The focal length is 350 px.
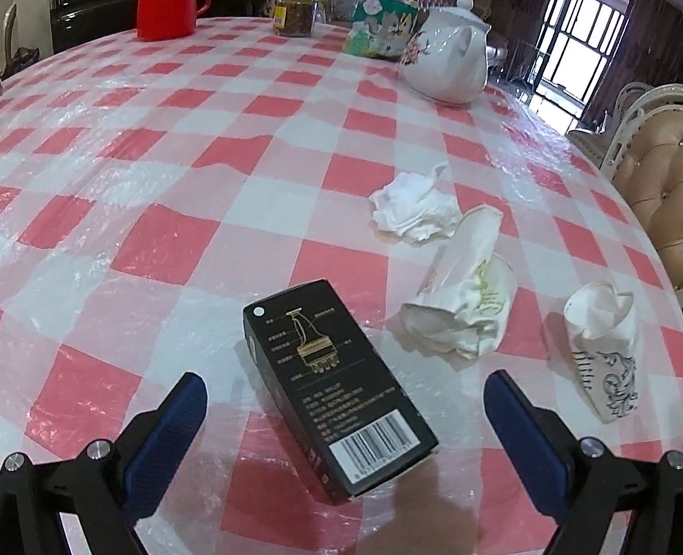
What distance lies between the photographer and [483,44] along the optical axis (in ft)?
1.21

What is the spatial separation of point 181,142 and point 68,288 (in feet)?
0.57

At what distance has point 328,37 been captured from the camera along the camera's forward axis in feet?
2.10

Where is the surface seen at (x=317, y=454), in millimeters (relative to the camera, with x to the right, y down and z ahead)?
(-8, 59, 106)

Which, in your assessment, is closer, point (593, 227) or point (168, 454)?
point (168, 454)

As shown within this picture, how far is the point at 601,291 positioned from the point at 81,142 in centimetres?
45.6

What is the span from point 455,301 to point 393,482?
3.35 inches

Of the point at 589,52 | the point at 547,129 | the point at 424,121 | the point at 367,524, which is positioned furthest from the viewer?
the point at 589,52

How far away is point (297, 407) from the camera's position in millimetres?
111

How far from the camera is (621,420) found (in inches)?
6.33

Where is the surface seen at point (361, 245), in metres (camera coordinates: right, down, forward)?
(0.013, -0.020, 0.223)

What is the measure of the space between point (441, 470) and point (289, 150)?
0.26m

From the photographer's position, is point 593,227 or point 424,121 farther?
point 424,121

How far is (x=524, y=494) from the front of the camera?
13.0 cm

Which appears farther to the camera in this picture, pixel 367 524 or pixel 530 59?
pixel 530 59

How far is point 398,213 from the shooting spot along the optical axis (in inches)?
8.66

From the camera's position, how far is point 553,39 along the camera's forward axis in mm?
3547

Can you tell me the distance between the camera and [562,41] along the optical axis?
348.4cm

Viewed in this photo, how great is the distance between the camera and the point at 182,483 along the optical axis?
0.379 ft

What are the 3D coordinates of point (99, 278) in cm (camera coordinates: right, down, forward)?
(-14.4, 0.0, 17.2)

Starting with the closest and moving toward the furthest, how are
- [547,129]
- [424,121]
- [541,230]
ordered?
1. [541,230]
2. [424,121]
3. [547,129]

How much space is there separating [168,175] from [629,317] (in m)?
0.33
